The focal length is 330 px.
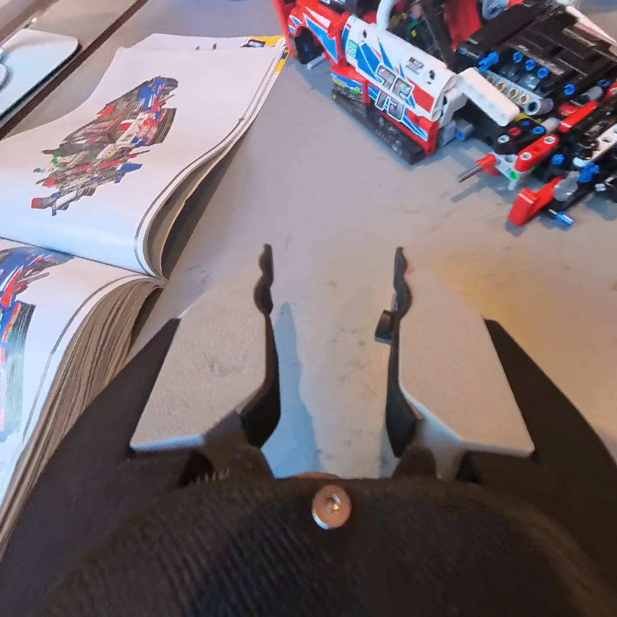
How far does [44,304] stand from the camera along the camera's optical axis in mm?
186

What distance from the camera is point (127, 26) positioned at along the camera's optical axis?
14.78 inches

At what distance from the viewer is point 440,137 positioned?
0.637ft

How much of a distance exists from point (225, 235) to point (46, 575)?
0.189 meters

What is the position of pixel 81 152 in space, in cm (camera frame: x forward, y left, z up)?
(25.1, 16.9, 11.9)

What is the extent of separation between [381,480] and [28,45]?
24.26 inches

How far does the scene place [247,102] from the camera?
0.266 meters

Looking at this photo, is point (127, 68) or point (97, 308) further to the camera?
point (127, 68)

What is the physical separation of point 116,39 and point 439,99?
0.409 meters

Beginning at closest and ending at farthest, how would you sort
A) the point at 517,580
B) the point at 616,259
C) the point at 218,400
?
the point at 517,580
the point at 218,400
the point at 616,259

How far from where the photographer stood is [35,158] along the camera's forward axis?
0.826 feet

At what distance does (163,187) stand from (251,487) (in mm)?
200

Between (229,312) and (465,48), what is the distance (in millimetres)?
188

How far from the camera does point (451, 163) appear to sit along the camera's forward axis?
19.3 cm

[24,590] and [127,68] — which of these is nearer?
[24,590]

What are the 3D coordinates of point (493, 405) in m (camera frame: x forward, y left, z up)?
(0.068, -0.039, -0.020)

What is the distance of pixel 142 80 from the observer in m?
0.317

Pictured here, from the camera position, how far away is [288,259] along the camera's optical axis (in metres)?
0.200

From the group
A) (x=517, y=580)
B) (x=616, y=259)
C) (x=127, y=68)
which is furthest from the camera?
(x=127, y=68)

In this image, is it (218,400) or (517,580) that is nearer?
(517,580)

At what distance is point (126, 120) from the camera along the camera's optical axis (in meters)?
0.288

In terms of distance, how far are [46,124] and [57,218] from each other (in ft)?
0.528

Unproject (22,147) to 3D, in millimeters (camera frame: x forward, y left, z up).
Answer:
(267, 224, 129)
